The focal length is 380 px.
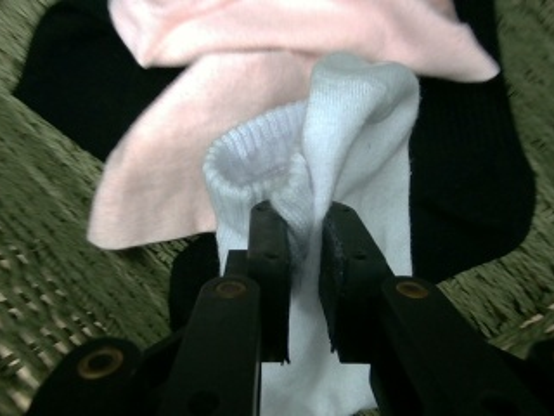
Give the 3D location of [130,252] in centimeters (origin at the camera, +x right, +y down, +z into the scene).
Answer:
(-7.5, 2.3, 19.2)

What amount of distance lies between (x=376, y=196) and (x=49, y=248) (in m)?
0.170

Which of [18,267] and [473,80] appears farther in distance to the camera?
[18,267]

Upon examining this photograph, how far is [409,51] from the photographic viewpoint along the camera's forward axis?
145 mm

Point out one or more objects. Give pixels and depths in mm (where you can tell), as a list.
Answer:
- pink sock [161,174]: 153 mm
- black sock [463,174]: 166 mm
- white sock [352,174]

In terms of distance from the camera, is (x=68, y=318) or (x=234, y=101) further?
(x=68, y=318)

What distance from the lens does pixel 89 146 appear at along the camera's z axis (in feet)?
0.588

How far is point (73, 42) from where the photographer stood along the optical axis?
16.9 centimetres

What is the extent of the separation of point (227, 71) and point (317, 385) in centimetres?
11.9

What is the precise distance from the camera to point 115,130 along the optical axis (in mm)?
174

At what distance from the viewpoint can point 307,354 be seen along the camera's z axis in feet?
0.392

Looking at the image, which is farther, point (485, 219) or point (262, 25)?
point (485, 219)

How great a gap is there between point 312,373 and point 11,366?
0.113 m

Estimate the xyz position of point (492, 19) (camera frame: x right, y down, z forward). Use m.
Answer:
(0.093, -0.081, 0.163)

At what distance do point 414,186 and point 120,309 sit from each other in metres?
0.160

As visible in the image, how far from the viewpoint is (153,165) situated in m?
0.150

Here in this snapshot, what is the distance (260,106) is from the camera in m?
0.145

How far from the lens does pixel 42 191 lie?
7.55 inches
